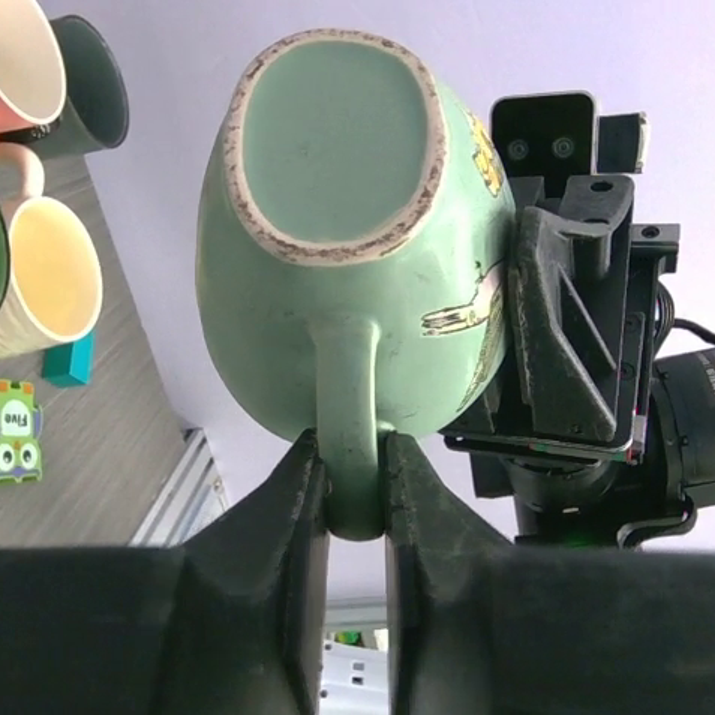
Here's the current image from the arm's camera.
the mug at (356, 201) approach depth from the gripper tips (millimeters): 14
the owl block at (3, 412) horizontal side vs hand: left
